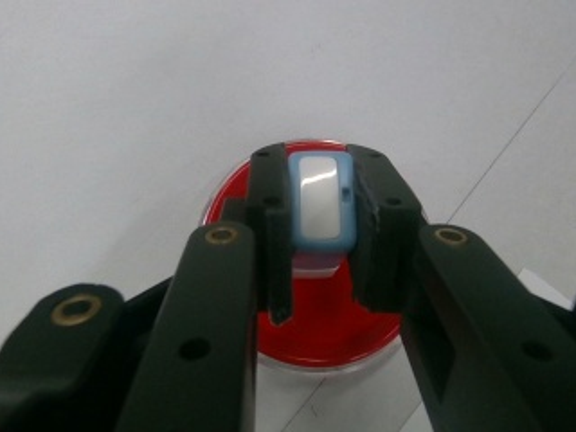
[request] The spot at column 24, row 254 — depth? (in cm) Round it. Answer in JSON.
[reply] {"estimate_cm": 14}
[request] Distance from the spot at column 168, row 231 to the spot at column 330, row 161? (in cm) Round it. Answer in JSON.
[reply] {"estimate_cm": 7}
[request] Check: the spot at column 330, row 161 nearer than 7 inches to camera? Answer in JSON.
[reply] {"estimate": true}
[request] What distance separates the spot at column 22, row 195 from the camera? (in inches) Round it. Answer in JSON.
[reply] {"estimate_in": 6}
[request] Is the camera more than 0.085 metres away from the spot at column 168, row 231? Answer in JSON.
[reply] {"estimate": true}
